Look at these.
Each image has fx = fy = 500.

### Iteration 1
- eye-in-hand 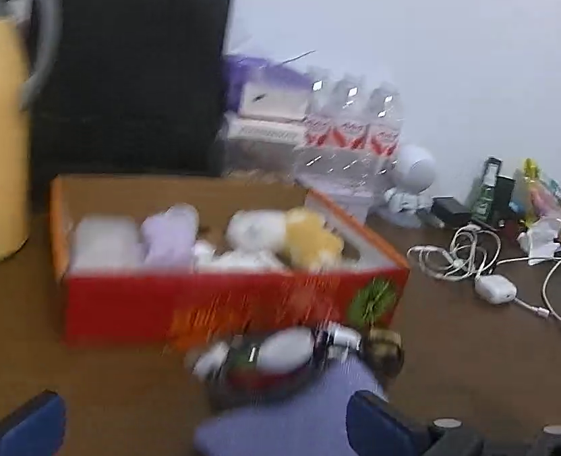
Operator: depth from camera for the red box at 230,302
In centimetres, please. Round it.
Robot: Approximately 41 centimeters.

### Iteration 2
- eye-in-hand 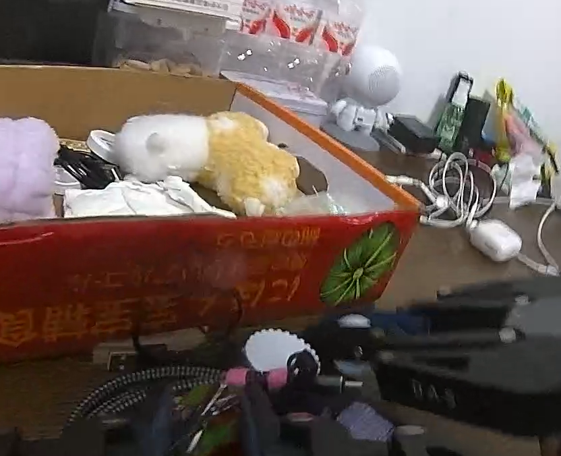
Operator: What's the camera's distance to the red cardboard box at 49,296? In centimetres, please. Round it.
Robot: Approximately 17 centimeters.

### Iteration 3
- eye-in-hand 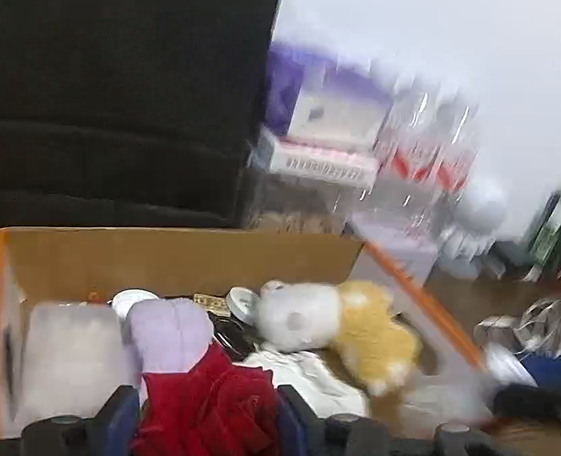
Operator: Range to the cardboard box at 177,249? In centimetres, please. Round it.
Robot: Approximately 39 centimeters.

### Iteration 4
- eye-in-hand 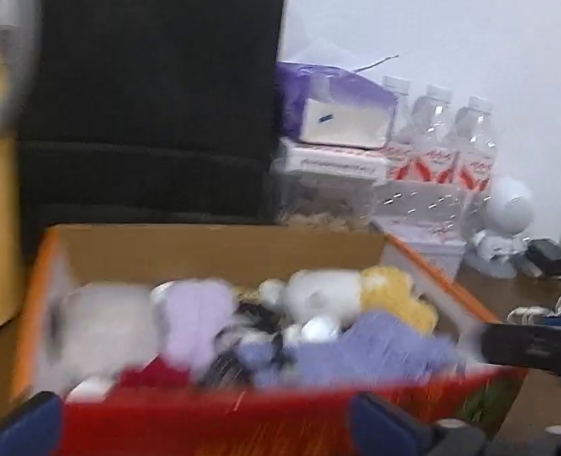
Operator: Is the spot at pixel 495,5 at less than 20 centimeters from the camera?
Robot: No.
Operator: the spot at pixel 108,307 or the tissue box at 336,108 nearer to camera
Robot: The spot at pixel 108,307.
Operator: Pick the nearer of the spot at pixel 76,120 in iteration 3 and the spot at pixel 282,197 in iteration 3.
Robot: The spot at pixel 76,120 in iteration 3.
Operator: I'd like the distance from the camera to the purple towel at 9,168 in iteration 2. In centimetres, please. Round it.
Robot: Approximately 24 centimeters.
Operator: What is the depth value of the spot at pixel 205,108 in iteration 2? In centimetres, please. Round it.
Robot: Approximately 42 centimeters.
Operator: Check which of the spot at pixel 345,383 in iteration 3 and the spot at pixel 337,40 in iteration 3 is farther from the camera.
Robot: The spot at pixel 337,40 in iteration 3.
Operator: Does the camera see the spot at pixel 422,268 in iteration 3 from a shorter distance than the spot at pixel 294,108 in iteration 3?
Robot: No.
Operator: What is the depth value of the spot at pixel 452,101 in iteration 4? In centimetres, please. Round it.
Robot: Approximately 62 centimeters.
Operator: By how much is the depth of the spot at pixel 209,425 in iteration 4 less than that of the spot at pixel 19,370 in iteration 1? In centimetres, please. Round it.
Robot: 10 centimeters.
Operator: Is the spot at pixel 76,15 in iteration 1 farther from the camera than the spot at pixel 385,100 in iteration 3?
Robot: Yes.
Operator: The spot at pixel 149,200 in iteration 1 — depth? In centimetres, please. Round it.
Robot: Approximately 57 centimeters.
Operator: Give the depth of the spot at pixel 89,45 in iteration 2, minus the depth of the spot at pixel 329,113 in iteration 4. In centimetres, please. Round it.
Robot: -7 centimeters.
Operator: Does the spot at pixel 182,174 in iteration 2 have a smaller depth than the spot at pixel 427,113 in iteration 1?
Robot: Yes.
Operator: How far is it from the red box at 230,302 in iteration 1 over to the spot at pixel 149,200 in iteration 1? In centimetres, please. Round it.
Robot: Approximately 22 centimeters.
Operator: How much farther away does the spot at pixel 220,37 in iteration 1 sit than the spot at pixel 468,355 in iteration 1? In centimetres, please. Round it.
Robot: Approximately 9 centimeters.
